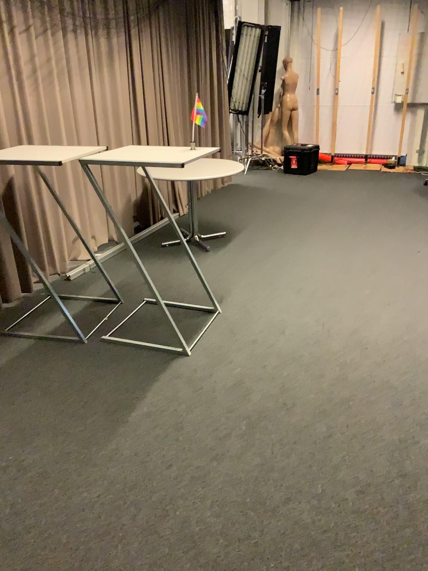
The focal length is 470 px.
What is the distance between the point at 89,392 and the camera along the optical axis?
2.44 meters

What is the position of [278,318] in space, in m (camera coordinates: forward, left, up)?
(3.13, -0.43, -0.26)

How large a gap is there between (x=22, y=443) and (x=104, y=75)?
324 centimetres

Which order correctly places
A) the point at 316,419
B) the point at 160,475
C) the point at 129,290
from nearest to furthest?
1. the point at 160,475
2. the point at 316,419
3. the point at 129,290

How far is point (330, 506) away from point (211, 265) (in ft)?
8.32

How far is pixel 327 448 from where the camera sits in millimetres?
2035

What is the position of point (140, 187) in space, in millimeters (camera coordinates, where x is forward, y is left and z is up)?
(4859, 744, 941)

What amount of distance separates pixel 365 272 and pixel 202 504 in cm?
260

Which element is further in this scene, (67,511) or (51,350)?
(51,350)

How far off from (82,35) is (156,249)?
6.14ft

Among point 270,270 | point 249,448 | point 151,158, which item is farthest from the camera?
point 270,270

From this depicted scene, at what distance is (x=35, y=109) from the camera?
11.2ft

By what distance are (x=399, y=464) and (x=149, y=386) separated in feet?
4.07

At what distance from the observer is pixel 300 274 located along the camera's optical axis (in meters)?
3.83

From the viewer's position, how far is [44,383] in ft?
8.24

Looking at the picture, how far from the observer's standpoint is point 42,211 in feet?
11.9

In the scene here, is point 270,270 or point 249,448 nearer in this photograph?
point 249,448

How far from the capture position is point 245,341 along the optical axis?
288cm

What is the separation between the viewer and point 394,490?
5.97ft

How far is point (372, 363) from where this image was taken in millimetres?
2625

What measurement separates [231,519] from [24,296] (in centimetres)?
242

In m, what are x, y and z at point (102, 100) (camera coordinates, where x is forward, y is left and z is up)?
(4.17, 0.97, 1.57)

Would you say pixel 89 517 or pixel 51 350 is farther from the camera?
pixel 51 350
